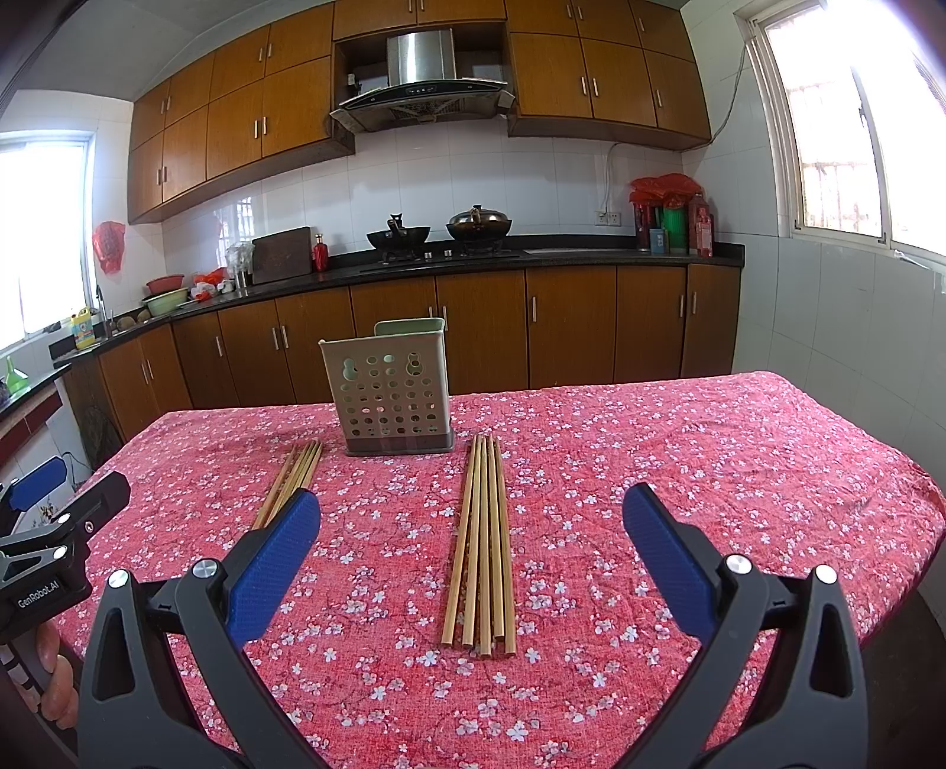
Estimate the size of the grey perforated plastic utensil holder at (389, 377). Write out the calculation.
Physical size ≈ 15.6 cm
Edges: (380, 322), (392, 454)
Apparent size = sqrt((392 - 380)^2 + (454 - 322)^2) = 133 px
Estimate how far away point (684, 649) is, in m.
0.159
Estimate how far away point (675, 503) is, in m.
0.288
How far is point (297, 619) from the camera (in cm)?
20.3
